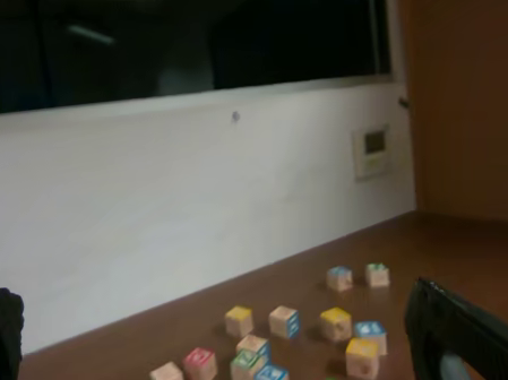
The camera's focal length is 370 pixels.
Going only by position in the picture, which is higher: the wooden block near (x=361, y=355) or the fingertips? the fingertips
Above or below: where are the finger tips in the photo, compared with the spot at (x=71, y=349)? above
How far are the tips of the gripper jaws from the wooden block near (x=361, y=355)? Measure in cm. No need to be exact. 43
